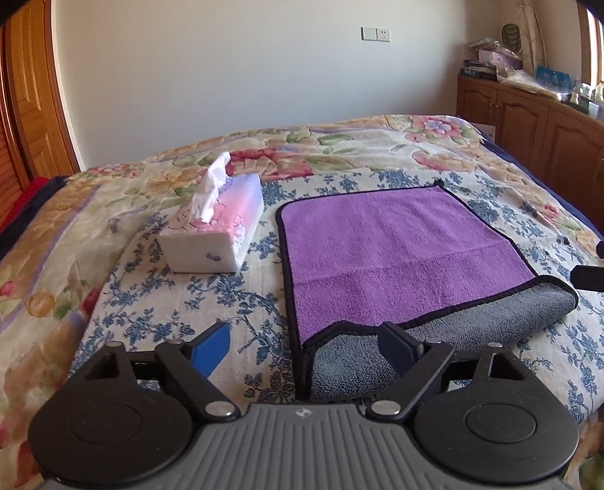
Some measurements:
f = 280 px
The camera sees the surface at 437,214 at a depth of 36.8 cm.
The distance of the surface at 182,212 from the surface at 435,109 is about 181.9 cm.
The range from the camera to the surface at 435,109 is 150.2 cm.
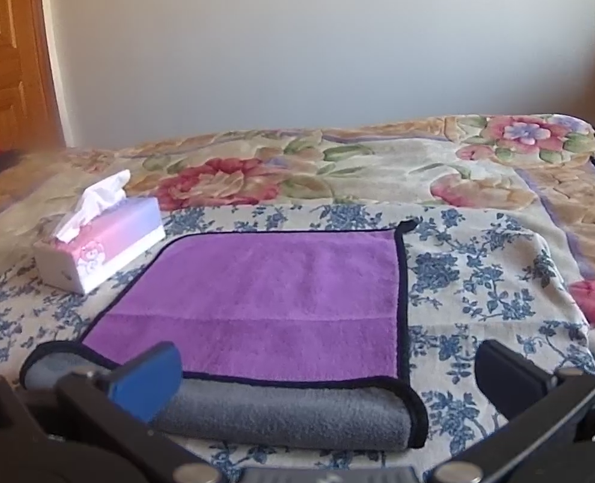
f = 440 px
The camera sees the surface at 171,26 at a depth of 166.5 cm.
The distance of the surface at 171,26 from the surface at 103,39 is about 36.3 cm.
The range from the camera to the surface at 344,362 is 32.3 cm.
